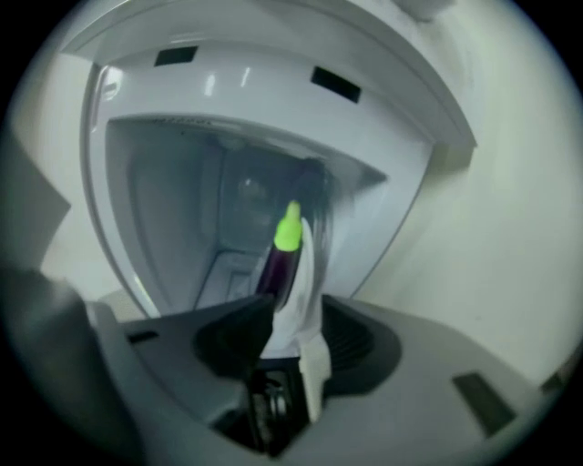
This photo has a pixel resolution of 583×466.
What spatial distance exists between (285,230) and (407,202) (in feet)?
0.35

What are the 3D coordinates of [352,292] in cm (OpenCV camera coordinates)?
(5.7, 6.0, 11.9)

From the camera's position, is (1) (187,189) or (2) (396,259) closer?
(2) (396,259)

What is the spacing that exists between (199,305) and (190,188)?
208mm

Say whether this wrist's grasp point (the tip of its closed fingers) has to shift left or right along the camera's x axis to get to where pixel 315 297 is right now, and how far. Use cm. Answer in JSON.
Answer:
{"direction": "right", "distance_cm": 3.0}

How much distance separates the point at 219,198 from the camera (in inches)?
11.16

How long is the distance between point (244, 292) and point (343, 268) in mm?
258

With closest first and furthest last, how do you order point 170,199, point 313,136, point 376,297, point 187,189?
point 313,136
point 376,297
point 170,199
point 187,189

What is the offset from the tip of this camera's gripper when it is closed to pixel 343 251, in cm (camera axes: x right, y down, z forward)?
(4.8, -3.5, 0.1)

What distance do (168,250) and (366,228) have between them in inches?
9.78

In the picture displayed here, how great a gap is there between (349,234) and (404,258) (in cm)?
4.8

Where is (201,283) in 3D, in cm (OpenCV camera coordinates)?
(-18.5, 10.8, 23.8)

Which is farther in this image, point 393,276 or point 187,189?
point 187,189

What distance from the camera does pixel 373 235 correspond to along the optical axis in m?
0.09

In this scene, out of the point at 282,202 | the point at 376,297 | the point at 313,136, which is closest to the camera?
the point at 313,136

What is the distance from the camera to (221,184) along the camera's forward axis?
274 millimetres

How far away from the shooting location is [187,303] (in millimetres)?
187

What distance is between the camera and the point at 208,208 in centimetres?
26.0

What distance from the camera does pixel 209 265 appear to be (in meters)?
0.28

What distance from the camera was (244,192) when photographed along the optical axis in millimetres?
296

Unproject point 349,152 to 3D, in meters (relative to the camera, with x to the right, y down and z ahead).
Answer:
(0.028, -0.039, 0.061)

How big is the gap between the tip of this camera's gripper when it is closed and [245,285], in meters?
0.23

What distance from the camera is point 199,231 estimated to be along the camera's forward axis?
24.9cm

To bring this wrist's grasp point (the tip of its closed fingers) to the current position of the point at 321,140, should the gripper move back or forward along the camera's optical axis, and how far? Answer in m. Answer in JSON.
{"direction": "back", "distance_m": 0.049}

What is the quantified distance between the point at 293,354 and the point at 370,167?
0.28 m

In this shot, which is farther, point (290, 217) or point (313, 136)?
point (290, 217)

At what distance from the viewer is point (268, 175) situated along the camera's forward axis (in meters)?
0.29
